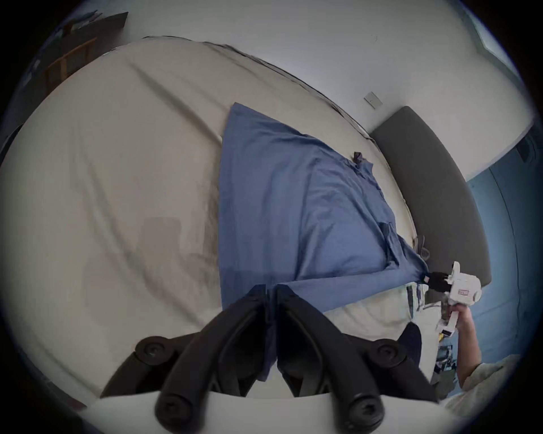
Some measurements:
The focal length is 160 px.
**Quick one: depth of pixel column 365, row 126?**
approx. 117.7 centimeters

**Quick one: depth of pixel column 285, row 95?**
approx. 53.0 centimeters

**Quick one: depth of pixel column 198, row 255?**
approx. 17.6 centimeters

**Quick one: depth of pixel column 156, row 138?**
approx. 19.7 centimeters

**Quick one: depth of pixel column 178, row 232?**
approx. 17.2 centimeters

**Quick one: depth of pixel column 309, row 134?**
approx. 45.6 centimeters

